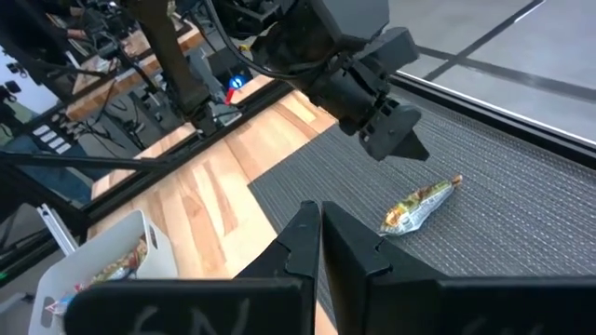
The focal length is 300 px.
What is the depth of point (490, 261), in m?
0.336
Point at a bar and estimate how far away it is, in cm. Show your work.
Pixel: (421, 207)
Endpoints: (412, 193), (427, 216)
Size in the image = sqrt((427 - 412)^2 + (216 - 193)^2) = 27 px
Physical size ≈ 3.4 cm
Depth = focal length * physical size / size in the image = 300 * 3.4 / 27 = 37.8 cm
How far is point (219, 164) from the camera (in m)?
0.667
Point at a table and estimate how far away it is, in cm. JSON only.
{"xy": [206, 187], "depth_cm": 62.7}
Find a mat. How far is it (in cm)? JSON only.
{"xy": [521, 214], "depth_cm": 35.6}
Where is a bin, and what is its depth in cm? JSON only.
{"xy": [113, 251], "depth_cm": 52.7}
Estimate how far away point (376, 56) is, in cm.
30.3
